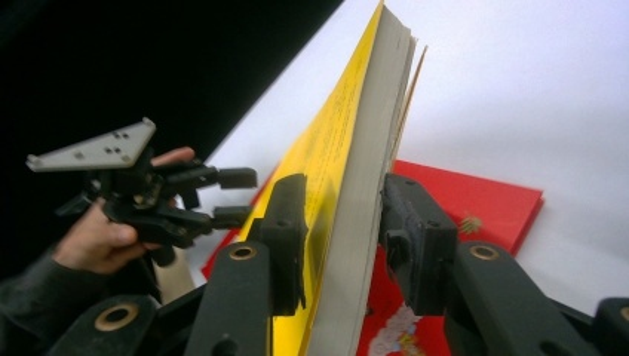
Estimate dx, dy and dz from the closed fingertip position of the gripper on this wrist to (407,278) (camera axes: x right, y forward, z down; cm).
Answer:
(1.4, -3.4, 1.8)

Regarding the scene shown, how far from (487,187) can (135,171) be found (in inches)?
10.58

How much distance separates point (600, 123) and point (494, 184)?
0.065 m

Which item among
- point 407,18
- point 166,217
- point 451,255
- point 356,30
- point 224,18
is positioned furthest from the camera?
point 224,18

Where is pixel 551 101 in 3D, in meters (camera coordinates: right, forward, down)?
(0.153, 0.206, -0.049)

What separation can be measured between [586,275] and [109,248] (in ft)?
1.157

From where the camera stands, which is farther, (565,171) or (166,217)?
(166,217)

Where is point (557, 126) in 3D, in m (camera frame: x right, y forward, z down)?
(0.147, 0.194, -0.031)

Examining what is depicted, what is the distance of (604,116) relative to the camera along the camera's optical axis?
180mm

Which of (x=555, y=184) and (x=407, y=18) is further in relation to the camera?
(x=407, y=18)

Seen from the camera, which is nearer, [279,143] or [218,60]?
[279,143]

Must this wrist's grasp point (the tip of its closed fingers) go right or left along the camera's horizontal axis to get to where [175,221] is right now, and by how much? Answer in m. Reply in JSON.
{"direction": "left", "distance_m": 0.130}

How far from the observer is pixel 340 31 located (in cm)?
48.9

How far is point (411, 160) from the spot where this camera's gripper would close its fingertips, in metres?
0.155

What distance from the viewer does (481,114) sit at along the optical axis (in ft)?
0.771

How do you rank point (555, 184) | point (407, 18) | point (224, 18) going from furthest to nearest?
point (224, 18) → point (407, 18) → point (555, 184)

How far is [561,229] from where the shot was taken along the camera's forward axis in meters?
0.162

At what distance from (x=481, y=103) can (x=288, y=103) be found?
276 mm

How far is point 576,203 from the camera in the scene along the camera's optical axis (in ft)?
0.539

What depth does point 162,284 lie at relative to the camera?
421 mm

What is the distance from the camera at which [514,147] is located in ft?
0.668

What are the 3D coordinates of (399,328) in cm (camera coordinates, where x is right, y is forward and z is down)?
(4.6, 17.4, 8.2)

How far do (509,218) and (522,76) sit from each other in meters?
0.122

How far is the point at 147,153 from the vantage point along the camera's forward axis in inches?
11.58

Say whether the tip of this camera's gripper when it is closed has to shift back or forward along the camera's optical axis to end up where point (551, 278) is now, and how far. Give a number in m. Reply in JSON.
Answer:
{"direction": "forward", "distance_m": 0.041}

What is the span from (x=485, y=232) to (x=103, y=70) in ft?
2.937

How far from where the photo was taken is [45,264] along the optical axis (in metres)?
0.308
